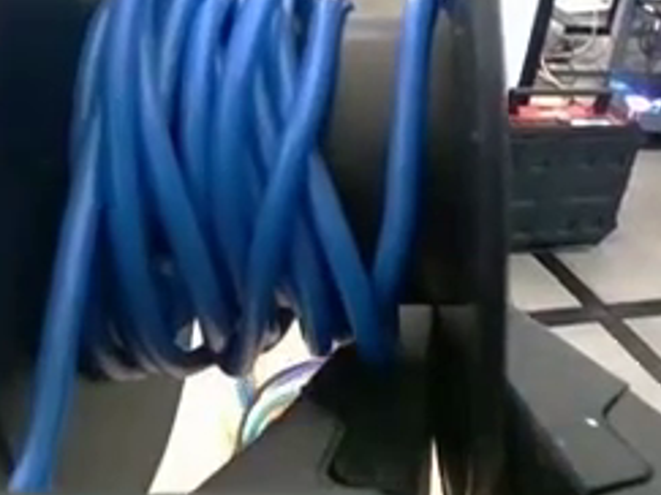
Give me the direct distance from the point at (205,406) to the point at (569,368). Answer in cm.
approximately 55.3 centimetres
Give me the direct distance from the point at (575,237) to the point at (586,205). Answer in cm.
approximately 10.4 centimetres
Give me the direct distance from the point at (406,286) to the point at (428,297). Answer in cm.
approximately 0.3 centimetres
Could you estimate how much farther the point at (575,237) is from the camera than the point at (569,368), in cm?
approximately 239.9 centimetres
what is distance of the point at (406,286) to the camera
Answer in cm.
approximately 9.8 centimetres
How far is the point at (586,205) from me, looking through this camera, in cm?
approximately 243.0 centimetres
